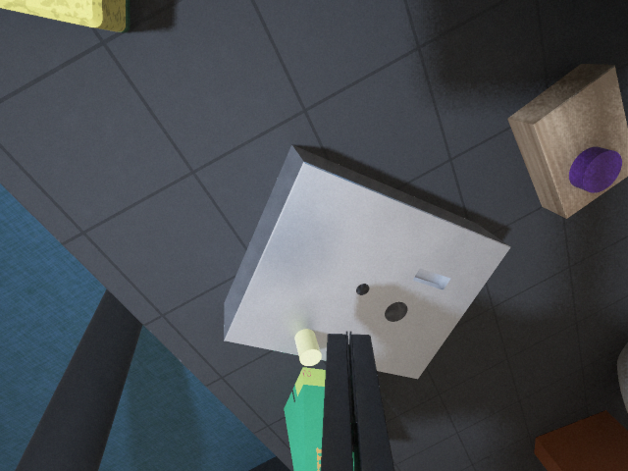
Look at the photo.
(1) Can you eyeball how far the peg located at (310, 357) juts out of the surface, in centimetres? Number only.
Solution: 1.4
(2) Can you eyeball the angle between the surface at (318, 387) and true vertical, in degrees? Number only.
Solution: 25
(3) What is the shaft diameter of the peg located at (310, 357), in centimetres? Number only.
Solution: 1.0
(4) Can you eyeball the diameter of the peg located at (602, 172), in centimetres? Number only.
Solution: 2.2
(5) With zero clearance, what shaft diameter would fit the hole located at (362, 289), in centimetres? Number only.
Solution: 0.7
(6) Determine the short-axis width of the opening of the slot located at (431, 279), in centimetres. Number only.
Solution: 0.7
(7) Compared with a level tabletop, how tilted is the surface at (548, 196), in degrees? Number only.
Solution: 90
